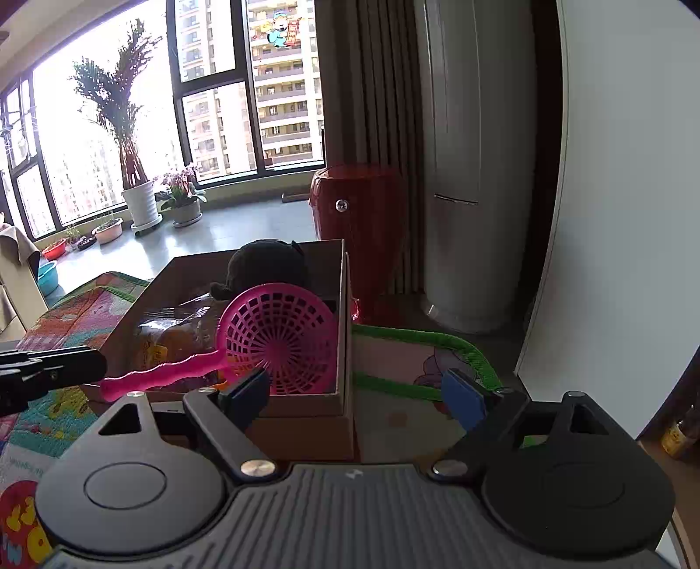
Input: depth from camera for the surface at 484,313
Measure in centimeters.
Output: Approximately 103 centimeters
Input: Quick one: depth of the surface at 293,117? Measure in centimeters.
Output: Approximately 252 centimeters
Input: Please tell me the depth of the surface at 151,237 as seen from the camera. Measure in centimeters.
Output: Approximately 230 centimeters
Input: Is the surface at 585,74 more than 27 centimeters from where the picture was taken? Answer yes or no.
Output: Yes
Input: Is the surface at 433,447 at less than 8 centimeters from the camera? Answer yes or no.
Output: No
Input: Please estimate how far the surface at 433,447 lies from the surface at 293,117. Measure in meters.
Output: Approximately 2.92 meters
